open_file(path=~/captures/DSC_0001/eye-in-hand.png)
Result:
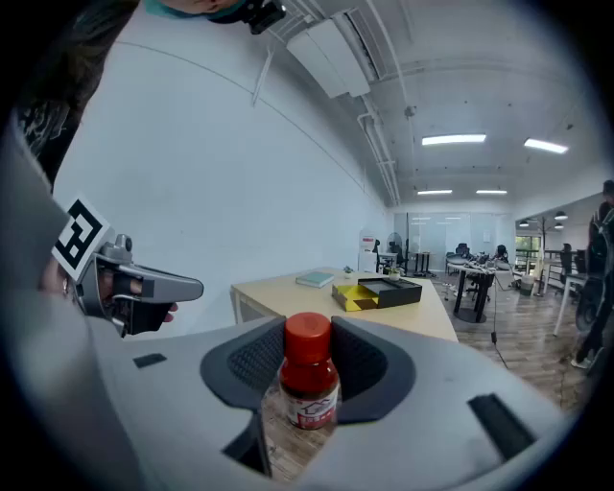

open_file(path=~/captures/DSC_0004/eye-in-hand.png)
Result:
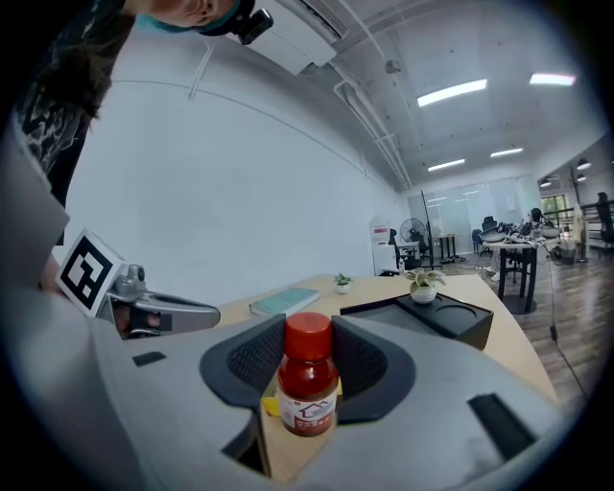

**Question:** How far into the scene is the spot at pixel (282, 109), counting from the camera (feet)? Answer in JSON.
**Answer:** {"estimate_ft": 3.9}

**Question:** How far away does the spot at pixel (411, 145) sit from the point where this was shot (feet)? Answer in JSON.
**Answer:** {"estimate_ft": 11.2}

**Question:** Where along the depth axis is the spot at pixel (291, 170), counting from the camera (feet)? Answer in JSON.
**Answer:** {"estimate_ft": 3.8}

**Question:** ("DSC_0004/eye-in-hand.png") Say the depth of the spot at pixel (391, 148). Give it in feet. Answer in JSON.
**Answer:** {"estimate_ft": 8.3}

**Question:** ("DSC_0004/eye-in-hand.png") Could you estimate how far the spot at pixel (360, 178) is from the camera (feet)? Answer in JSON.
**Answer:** {"estimate_ft": 7.4}

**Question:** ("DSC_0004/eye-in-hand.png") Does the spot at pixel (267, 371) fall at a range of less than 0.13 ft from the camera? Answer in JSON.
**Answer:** {"estimate": false}

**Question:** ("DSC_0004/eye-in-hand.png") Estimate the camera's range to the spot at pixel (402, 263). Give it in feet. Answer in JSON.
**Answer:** {"estimate_ft": 5.3}

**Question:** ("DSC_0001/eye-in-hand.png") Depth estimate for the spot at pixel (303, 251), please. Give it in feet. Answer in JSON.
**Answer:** {"estimate_ft": 4.4}

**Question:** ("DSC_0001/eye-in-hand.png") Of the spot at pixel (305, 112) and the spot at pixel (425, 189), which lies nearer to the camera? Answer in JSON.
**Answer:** {"estimate": "spot at pixel (305, 112)"}

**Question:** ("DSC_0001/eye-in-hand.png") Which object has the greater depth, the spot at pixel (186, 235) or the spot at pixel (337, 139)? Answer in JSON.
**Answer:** {"estimate": "spot at pixel (337, 139)"}

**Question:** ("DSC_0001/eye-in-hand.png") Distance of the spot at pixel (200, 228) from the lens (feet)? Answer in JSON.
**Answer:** {"estimate_ft": 2.2}

